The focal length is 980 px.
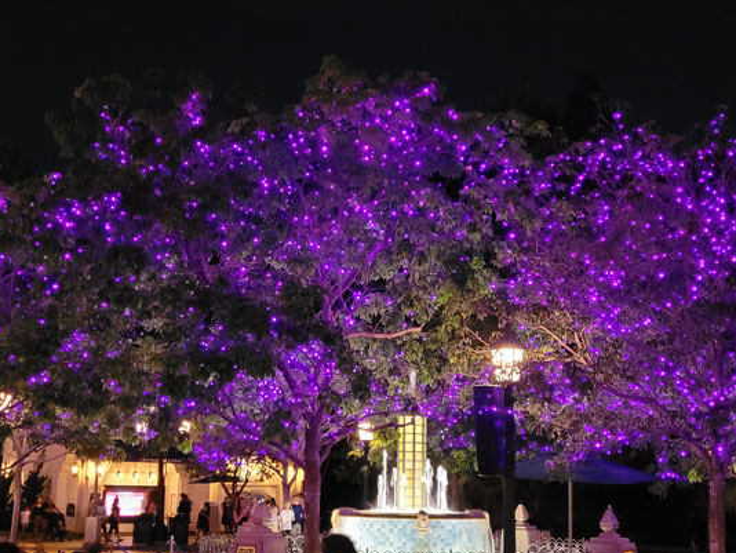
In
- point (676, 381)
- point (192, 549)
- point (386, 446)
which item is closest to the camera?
point (676, 381)

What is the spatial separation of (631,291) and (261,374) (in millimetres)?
5407

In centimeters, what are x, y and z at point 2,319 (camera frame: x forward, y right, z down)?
(2193, -820, 96)

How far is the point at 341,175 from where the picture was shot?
48.0ft

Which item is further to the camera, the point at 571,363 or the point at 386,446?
the point at 386,446

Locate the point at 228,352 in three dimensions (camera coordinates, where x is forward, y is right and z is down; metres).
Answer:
(13.21, -1.89, 1.02)

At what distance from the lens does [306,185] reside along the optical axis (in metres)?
15.2

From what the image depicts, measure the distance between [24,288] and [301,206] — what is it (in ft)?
34.7

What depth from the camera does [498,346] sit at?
13773 mm

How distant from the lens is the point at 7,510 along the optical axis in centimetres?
4153

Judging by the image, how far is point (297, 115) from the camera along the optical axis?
14.5m

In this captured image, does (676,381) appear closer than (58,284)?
Yes

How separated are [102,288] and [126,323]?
0.74 meters

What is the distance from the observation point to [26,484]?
136 feet

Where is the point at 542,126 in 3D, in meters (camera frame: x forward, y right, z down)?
(15.33, 2.72, -2.34)

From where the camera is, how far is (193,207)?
1378 cm

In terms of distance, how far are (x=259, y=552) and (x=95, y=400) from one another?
543cm

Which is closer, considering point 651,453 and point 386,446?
point 386,446

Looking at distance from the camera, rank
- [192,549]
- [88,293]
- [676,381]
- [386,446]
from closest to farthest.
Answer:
[676,381], [88,293], [386,446], [192,549]

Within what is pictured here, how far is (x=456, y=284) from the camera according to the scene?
48.6 feet

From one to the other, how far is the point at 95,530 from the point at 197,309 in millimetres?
18889

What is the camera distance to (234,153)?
48.0ft

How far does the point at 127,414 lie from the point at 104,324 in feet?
4.96
